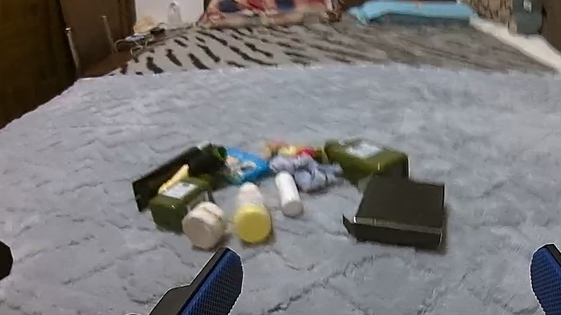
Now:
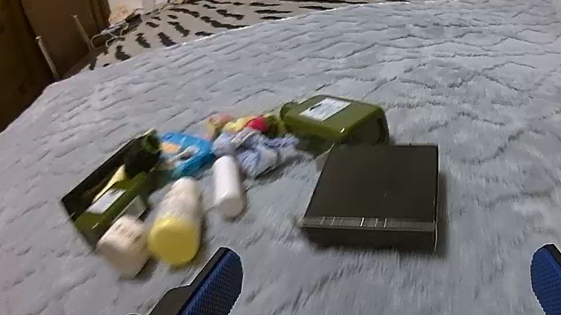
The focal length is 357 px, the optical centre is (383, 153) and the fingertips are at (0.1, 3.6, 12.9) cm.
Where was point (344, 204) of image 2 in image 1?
[384, 211]
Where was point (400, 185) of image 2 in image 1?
[422, 204]
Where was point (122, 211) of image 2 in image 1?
[196, 199]
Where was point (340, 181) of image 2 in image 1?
[380, 197]
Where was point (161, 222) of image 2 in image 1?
[245, 209]
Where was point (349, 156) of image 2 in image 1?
[384, 183]
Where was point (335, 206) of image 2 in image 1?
[377, 212]
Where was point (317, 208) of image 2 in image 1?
[365, 212]
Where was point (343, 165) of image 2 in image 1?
[381, 187]
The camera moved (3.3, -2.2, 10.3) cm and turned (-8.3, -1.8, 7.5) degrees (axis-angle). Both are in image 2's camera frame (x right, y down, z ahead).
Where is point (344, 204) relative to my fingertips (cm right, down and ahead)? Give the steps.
Same point in image 1: (384, 211)
Lens distortion: small
Without the rotation = (384, 211) rotated by (8.3, 1.8, -7.5) degrees = (399, 158)
Parallax in x = 399 - 344 = 55 px
Pixels from centre = 399 - 383 = 16 px
Depth = (focal length * move right - pixels from centre * move ahead) / parallax = (357 * 3.3 - 16 * 10.3) / 55 = (1178.1 - 164.8) / 55 = 1013.3 / 55 = 18.4 cm
Right of the camera = (x - centre x) * depth / focal length = (344 - 383) * 18.4 / 357 = -2.0 cm
Down from the camera = (y - centre y) * depth / focal length = (204 - 153) * 18.4 / 357 = 2.6 cm
Offset = (right, down, depth) - fingertips = (-2.0, 2.6, 18.4) - (0.1, 3.6, 12.9) = (-2.1, -1.0, 5.5) cm
Would closing now pinch that exact spot? no
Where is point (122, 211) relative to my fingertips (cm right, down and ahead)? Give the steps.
Same point in image 1: (196, 199)
Lens distortion: too large to triangulate
Depth ≈ 21.7 cm
Right of the camera ≈ -20.0 cm
Down from the camera ≈ 4.4 cm
Offset = (right, down, depth) - fingertips = (-20.0, 4.4, 21.7) - (0.1, 3.6, 12.9) = (-20.1, 0.8, 8.8) cm
Would closing now pinch that exact spot? no
